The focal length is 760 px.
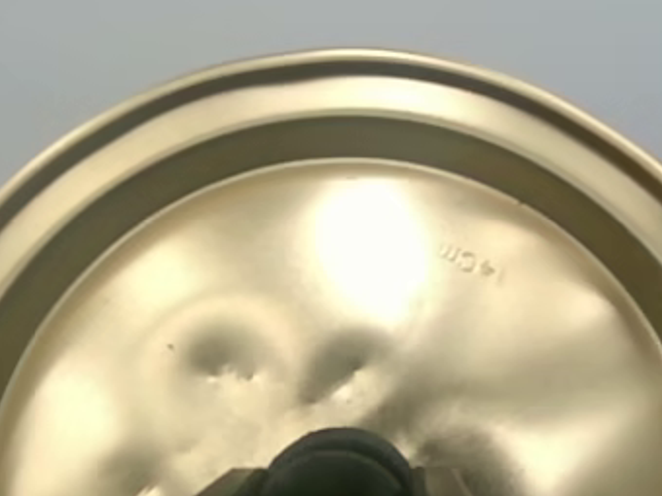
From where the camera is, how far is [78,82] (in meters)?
0.38

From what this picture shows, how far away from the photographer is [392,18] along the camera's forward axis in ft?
1.23

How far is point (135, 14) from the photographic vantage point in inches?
14.86

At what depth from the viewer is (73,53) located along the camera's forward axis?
0.38 m

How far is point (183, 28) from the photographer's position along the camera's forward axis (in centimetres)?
37.8

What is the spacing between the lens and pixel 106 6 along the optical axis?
378mm

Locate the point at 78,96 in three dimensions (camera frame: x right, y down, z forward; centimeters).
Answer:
(-11.7, -7.0, 37.7)

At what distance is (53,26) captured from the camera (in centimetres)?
37.7

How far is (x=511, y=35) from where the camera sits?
0.37 m
